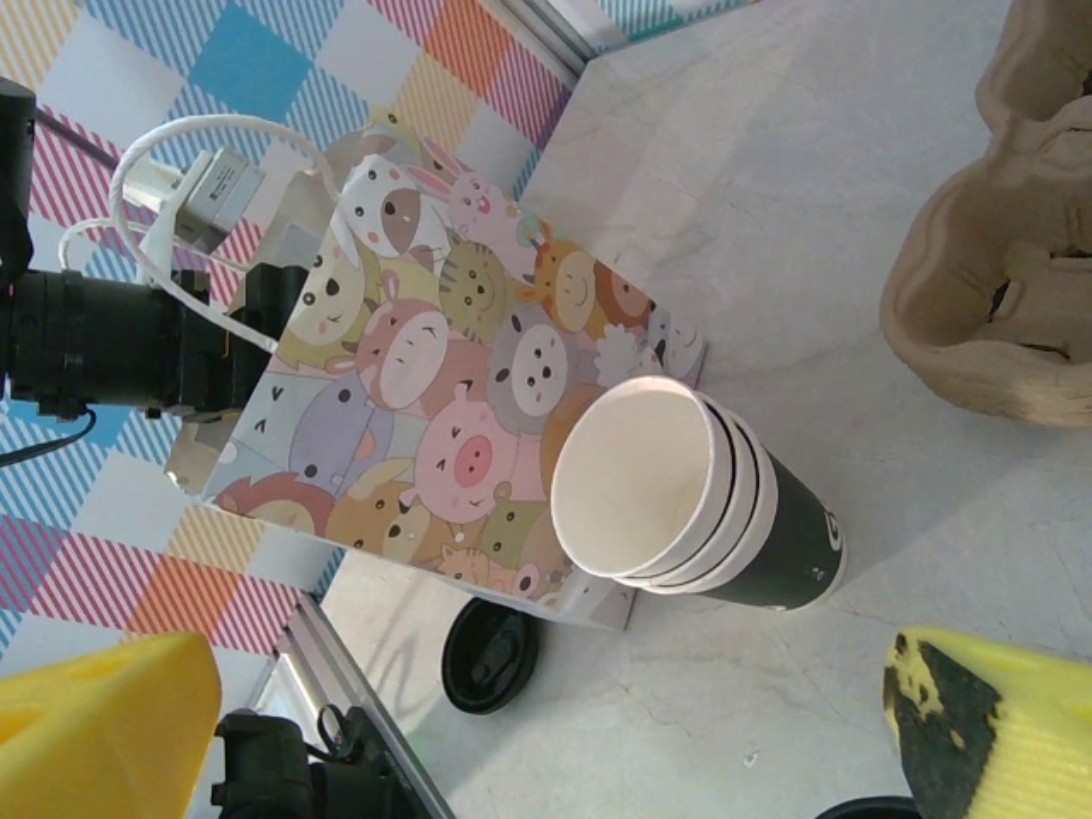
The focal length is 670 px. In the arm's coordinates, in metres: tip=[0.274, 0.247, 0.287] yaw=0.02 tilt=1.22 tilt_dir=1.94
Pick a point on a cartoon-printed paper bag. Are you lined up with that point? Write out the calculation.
Cartoon-printed paper bag: pixel (444, 410)
Going straight down, the gripper lands at: (1051, 808)
Gap right in the picture: about -0.151 m
Gap up in the picture: about 0.168 m
Picture right, in the arm's axes = (cos(yaw), sin(yaw)) = (cos(0.02), sin(0.02)) = (1.000, 0.020)
Picture up, in the arm's axes = (-sin(yaw), cos(yaw)) = (-0.020, 1.000)
Move = gap right * picture right + gap up * picture up = -0.151 * (1.000, 0.020) + 0.168 * (-0.020, 1.000) = (-0.154, 0.165) m
Goal = tip + move = (0.274, 0.247) + (-0.154, 0.165) = (0.120, 0.412) m
Distance to move = sqrt((-0.154)^2 + 0.165^2) = 0.226 m
Lined up (within 0.02 m)? 0.226 >= 0.02, so no
